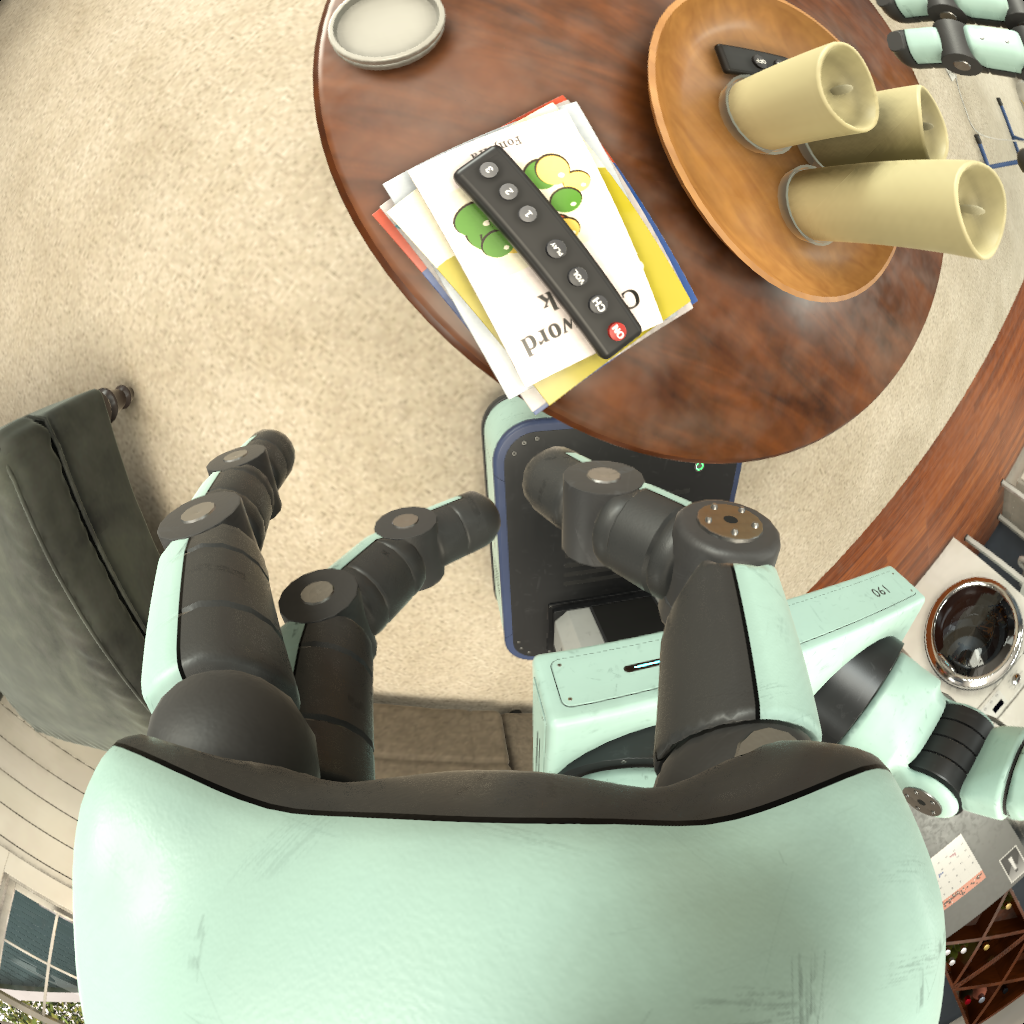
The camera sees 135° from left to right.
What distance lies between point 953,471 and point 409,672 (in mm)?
2522

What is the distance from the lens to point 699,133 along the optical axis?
275 mm

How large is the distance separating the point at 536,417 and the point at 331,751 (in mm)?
653

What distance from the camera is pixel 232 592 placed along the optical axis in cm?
6.1

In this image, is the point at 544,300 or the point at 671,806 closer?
the point at 671,806

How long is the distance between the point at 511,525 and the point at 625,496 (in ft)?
2.085

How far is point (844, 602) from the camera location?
0.388 metres

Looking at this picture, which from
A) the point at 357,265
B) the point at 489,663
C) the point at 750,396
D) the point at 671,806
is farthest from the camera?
the point at 489,663

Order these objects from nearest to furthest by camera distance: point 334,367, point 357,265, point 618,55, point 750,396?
point 618,55 < point 750,396 < point 357,265 < point 334,367

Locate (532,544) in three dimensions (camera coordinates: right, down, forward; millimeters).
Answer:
(37, 58, 774)

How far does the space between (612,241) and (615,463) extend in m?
0.278

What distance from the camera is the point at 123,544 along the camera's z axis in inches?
25.31

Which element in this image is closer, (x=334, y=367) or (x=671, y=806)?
(x=671, y=806)

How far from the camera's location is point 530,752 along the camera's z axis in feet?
4.029

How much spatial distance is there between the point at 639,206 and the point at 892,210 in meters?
0.228

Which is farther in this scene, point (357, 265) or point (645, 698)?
point (357, 265)

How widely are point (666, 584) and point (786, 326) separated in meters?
0.459

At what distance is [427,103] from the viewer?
248 millimetres

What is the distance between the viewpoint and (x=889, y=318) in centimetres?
39.9

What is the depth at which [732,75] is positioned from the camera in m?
0.238

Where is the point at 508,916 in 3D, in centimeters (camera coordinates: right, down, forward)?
(0.0, 2.5, 1.8)

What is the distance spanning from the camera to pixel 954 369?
1.035 m

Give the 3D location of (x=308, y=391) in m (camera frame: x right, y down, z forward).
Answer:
(-0.424, -0.251, 0.818)
